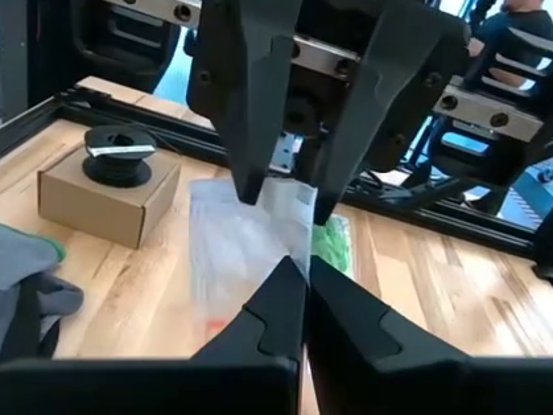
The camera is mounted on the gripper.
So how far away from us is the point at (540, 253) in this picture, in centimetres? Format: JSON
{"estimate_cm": 64.1}
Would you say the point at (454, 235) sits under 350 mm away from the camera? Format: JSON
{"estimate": false}
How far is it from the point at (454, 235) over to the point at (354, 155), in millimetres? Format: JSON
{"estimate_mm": 589}
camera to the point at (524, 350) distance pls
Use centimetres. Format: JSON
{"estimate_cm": 46.6}
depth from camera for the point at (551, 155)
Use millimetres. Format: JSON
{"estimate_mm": 565}
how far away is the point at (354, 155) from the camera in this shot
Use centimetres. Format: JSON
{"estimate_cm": 10.5}
